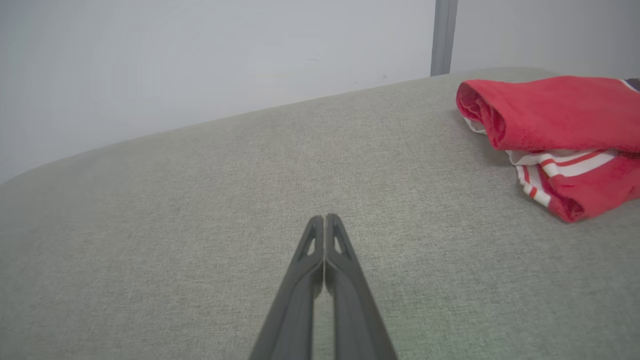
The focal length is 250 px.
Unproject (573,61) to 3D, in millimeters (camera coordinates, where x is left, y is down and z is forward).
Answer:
(-664, -307, 610)

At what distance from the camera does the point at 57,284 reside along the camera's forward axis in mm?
204

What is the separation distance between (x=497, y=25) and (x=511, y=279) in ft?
2.151

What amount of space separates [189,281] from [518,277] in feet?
0.710

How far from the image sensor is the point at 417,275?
0.153 meters

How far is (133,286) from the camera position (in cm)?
18.7

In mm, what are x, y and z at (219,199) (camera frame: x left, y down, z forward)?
(95, 19, 234)

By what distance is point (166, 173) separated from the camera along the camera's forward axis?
11.43 inches

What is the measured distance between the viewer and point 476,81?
0.744 ft

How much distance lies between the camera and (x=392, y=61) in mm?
540

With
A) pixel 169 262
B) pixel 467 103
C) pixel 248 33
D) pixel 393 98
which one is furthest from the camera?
pixel 248 33

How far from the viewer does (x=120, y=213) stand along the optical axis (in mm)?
251

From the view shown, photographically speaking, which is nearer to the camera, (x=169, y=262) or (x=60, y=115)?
(x=169, y=262)

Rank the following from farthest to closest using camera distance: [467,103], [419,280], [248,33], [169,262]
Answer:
[248,33] → [467,103] → [169,262] → [419,280]

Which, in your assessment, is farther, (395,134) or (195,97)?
(195,97)

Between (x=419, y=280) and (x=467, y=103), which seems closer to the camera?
(x=419, y=280)

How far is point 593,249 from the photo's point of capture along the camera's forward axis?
0.459ft

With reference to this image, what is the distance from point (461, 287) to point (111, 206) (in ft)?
1.100

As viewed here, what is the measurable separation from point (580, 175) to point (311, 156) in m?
0.211

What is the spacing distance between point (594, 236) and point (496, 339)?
95mm

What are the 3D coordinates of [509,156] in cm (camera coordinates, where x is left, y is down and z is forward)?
(-16.2, -1.9, 20.7)

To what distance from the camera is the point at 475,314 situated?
132 millimetres
